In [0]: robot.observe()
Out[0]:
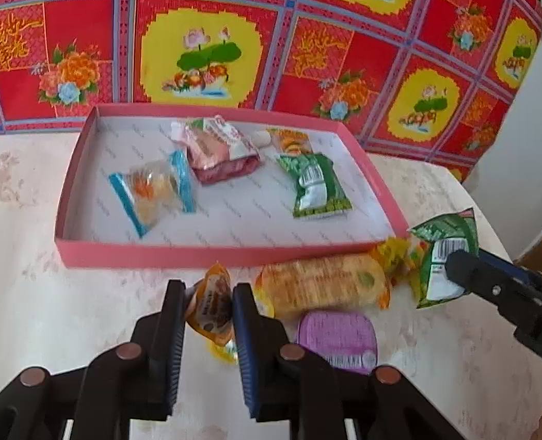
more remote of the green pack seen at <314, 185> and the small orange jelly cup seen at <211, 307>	The green pack.
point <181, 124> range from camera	0.271 m.
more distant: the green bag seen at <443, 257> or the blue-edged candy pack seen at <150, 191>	The blue-edged candy pack.
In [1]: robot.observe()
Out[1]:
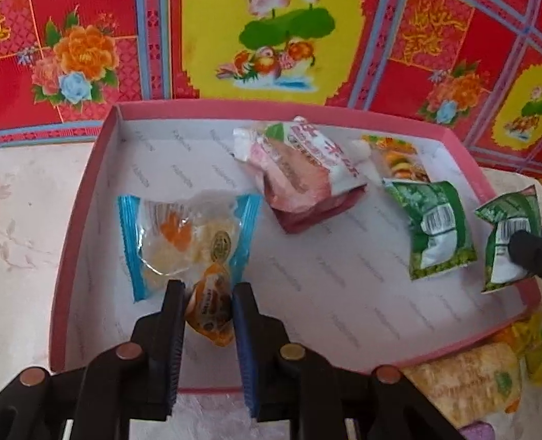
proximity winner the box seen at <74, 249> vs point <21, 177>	The box seen at <74, 249>.
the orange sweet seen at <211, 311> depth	0.109 m.
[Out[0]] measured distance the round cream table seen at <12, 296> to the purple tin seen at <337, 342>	0.218 m.
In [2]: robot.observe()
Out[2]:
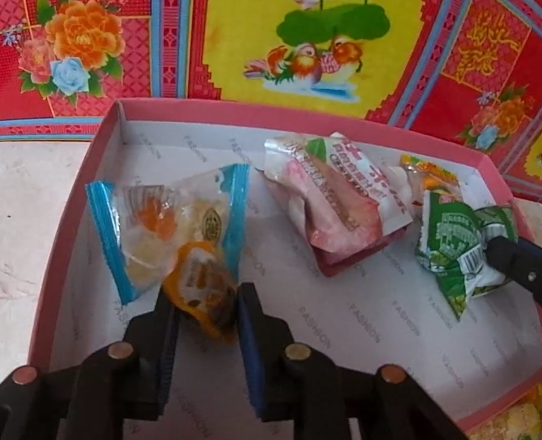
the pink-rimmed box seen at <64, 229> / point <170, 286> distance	0.047 m.
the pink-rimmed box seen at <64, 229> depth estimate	0.099 m.
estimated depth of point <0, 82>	0.119 m.
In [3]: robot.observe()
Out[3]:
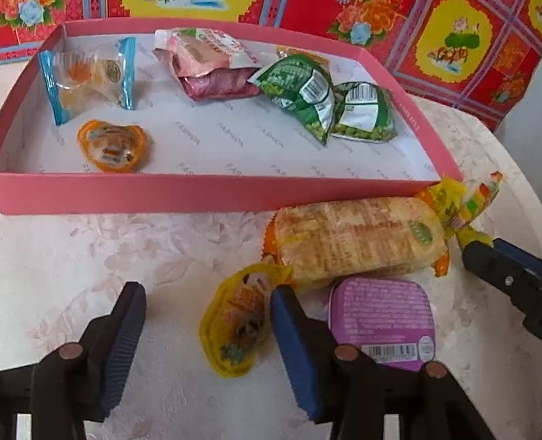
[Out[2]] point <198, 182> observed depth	0.125 m.
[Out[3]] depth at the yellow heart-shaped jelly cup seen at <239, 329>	0.105 m.
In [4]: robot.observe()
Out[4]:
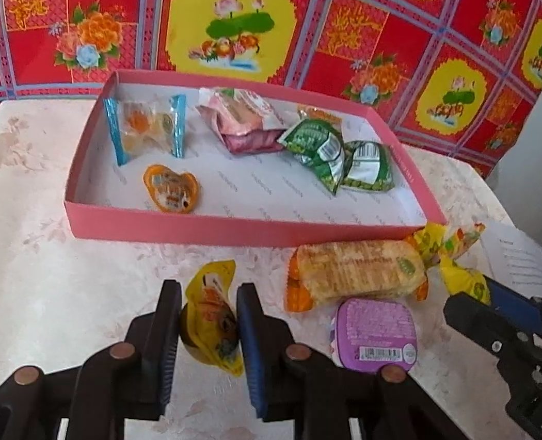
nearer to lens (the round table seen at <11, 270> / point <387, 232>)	The round table seen at <11, 270>.
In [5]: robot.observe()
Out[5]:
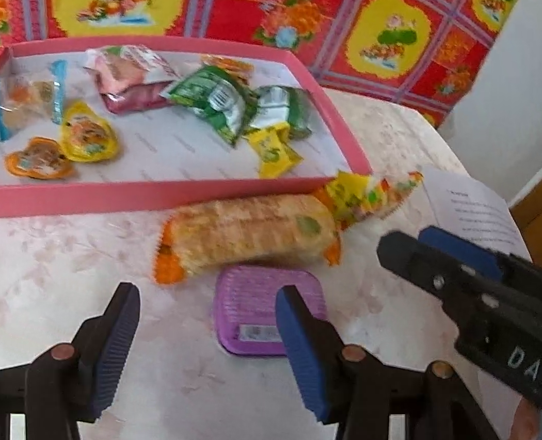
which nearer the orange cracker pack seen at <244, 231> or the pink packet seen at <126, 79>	The orange cracker pack.
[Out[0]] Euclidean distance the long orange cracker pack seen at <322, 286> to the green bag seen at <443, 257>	0.083 m.
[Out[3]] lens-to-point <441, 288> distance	0.171 m.
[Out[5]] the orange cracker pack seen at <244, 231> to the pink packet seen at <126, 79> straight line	0.135 m.
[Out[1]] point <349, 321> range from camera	0.157 m.
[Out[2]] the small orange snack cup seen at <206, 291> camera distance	0.107 m.
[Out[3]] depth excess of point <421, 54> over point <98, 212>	0.157 m.
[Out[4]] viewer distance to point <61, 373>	0.064 m.
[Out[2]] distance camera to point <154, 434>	0.091 m.
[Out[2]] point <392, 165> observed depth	0.201 m.
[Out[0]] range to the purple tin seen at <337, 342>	0.192 m.
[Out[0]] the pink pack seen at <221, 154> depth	0.258 m.
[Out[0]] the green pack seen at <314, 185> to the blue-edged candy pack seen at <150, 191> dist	0.136 m.
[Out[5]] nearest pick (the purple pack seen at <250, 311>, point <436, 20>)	The purple pack seen at <250, 311>.
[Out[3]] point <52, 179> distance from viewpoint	0.104 m.
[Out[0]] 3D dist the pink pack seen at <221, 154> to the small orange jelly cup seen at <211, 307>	0.175 m.
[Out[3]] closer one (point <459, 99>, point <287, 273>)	Point <287, 273>.
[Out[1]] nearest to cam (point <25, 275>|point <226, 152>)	Point <25, 275>.
